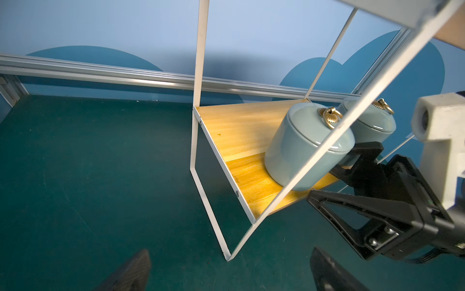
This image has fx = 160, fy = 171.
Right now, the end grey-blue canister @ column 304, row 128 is 0.122 m from the gripper tips.
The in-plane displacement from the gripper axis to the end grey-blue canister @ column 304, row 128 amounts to 0.072 m to the right and 0.039 m up.
